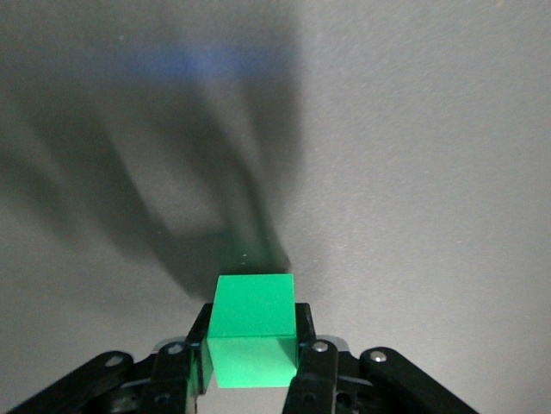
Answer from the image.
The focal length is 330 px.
1. how wide the green cube near column 253, row 329 is in cm?
3 centimeters
2. What depth would a depth sensor at the camera report for the green cube near column 253, row 329 in cm?
13 centimeters
